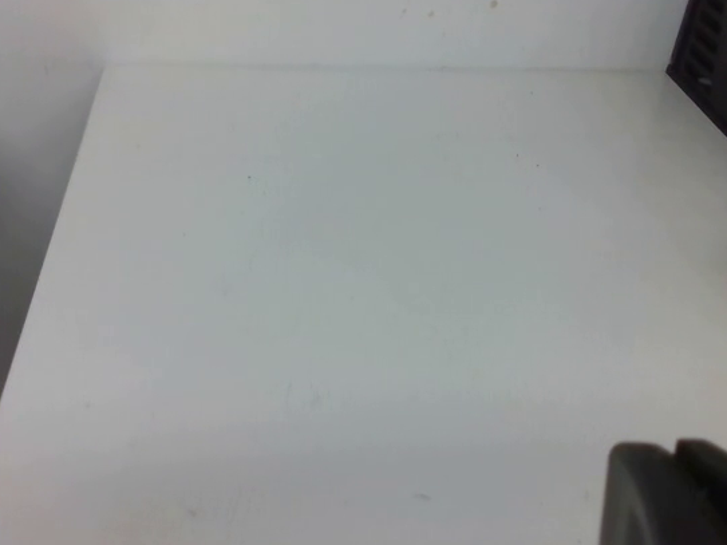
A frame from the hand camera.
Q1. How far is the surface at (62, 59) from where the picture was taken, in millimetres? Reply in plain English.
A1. In this image, the depth of the surface at (62, 59) is roughly 519 millimetres.

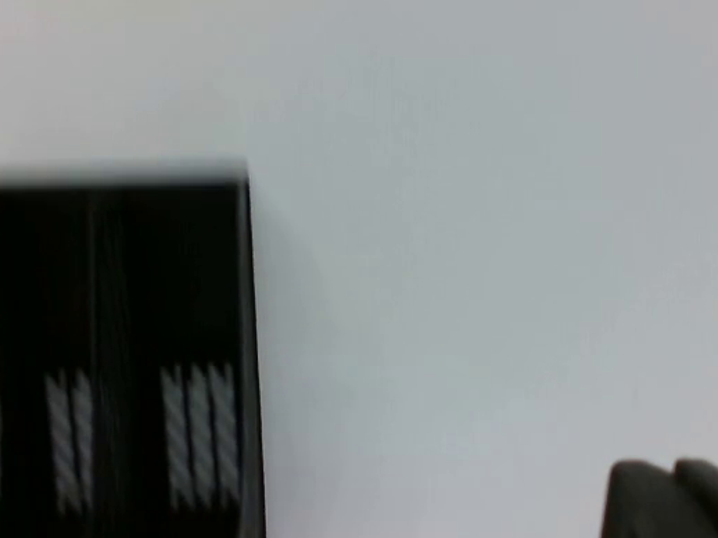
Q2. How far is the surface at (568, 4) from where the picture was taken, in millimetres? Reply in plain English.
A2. In this image, the depth of the surface at (568, 4) is roughly 541 millimetres.

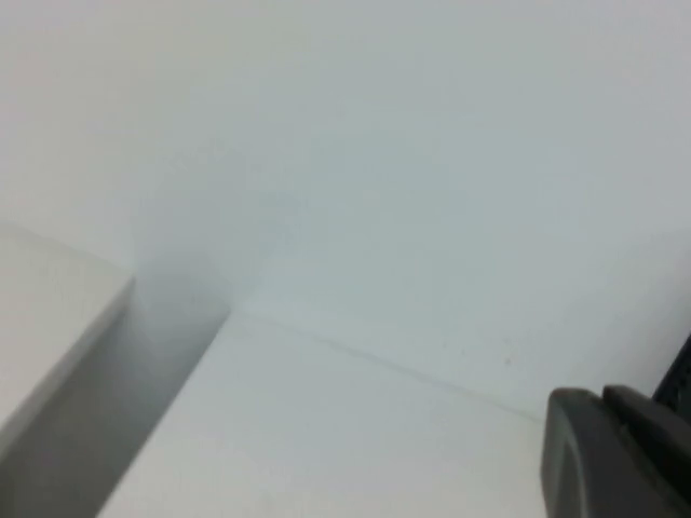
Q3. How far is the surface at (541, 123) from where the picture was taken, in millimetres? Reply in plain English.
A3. In this image, the depth of the surface at (541, 123) is roughly 514 millimetres.

